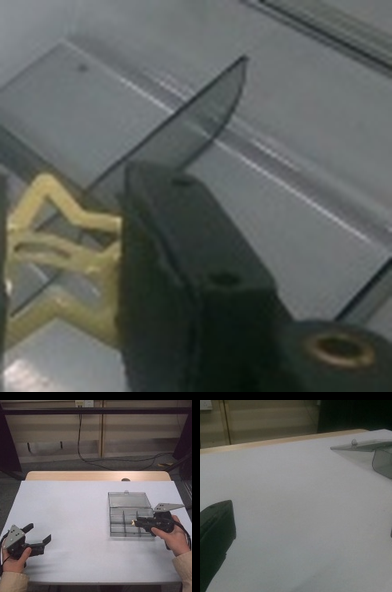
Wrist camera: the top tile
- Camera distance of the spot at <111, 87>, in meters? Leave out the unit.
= 0.231
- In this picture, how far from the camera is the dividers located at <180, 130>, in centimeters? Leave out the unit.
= 20.2
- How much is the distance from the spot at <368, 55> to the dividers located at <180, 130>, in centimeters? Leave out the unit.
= 4.6
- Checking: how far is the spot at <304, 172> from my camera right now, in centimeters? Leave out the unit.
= 21.4
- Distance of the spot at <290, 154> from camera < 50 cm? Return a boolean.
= true
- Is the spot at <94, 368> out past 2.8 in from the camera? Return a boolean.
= true
